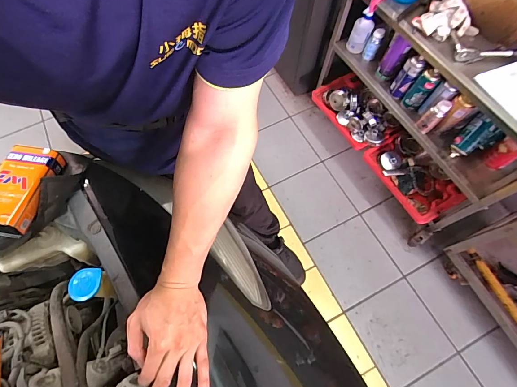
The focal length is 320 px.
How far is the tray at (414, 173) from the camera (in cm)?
132.8
